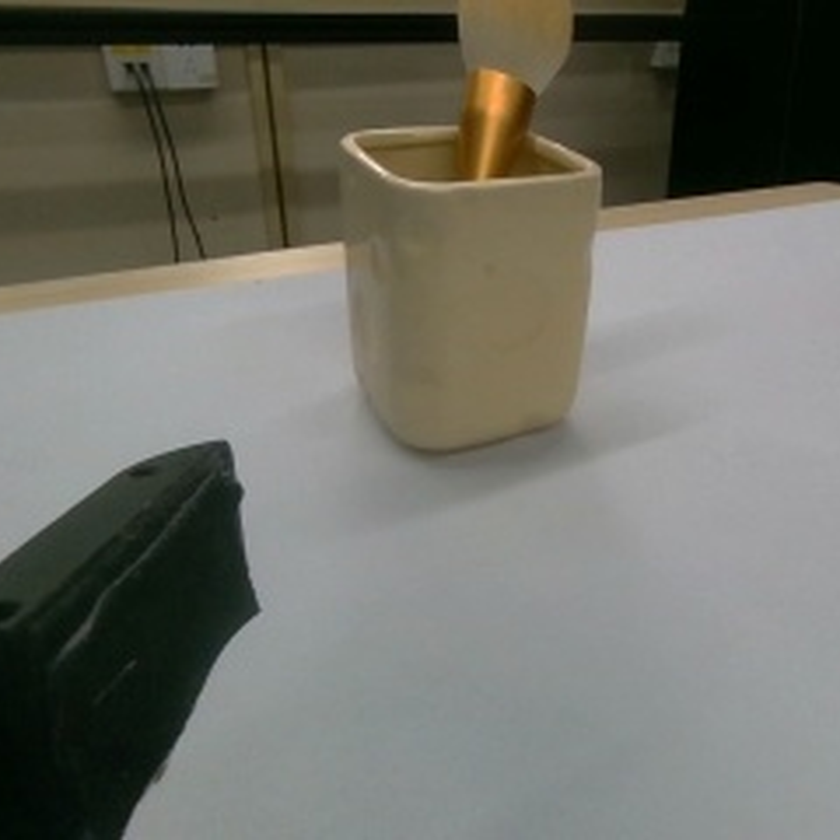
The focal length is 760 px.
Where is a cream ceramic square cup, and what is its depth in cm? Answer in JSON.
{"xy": [470, 250], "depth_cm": 25.6}
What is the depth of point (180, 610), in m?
0.08
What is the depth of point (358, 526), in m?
0.27
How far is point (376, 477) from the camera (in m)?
0.29
